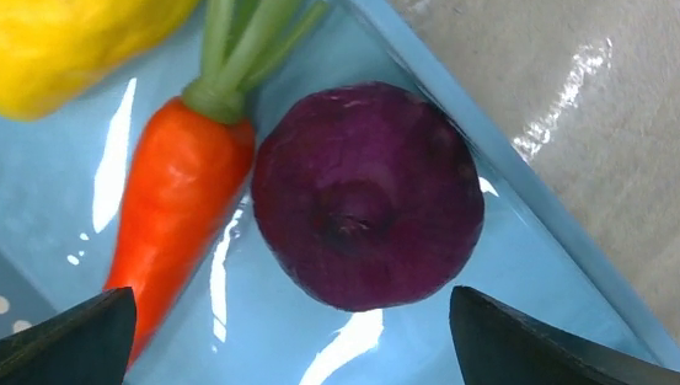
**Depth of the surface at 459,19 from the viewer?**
192 millimetres.

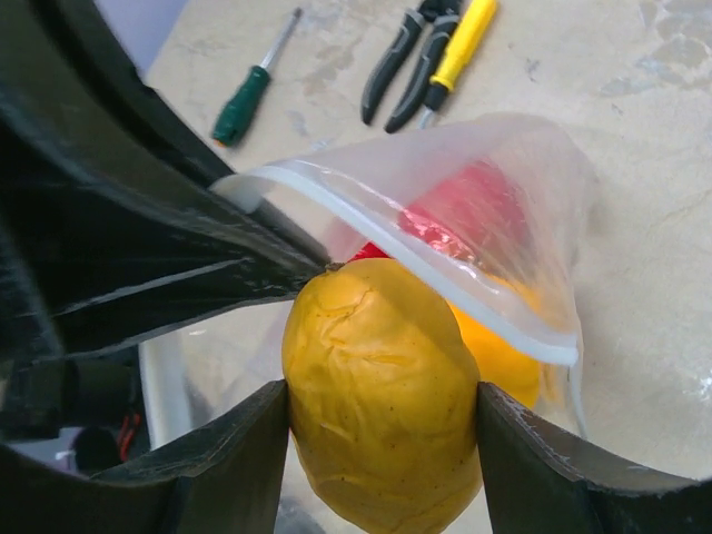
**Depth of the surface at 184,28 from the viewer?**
607 millimetres.

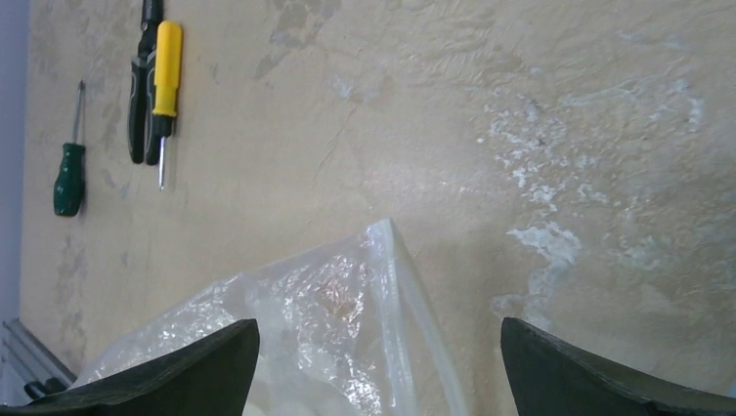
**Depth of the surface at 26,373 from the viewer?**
627 millimetres.

